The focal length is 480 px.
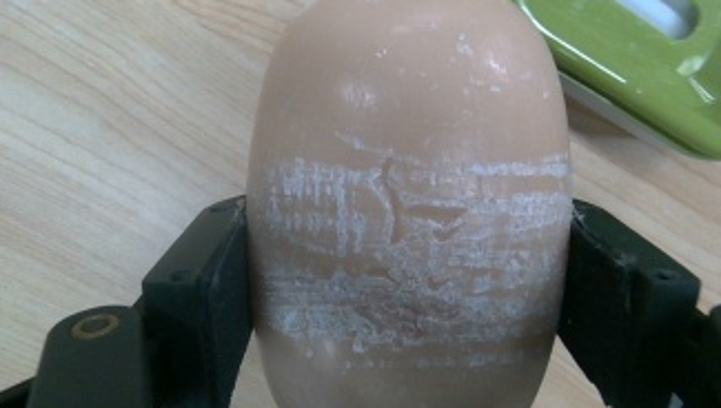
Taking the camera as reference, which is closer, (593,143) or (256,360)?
(593,143)

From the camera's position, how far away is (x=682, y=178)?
0.15 metres

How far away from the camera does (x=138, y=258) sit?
15.5cm

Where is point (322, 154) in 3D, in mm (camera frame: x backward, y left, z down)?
(-69, 5, -7)

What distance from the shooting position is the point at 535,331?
0.262 ft

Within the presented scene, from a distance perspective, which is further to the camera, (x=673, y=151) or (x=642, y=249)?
(x=673, y=151)

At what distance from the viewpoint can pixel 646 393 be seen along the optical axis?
0.07 m

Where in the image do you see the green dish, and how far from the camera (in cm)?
[679,38], 13.3 cm

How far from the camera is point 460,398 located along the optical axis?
7.8 centimetres

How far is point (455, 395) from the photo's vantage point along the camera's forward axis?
7.8 centimetres

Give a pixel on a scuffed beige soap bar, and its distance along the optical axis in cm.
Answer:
(407, 216), 6.9 cm

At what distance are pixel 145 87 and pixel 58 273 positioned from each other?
2.68 inches

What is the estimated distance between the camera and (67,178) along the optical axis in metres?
0.15

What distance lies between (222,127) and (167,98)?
0.057 ft

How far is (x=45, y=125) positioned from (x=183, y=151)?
0.04 m

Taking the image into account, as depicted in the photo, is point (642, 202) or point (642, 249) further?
point (642, 202)

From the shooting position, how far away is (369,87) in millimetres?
67

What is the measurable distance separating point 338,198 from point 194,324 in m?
0.03

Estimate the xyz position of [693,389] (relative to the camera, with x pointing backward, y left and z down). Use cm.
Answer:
(-6.6, -4.7, 2.6)
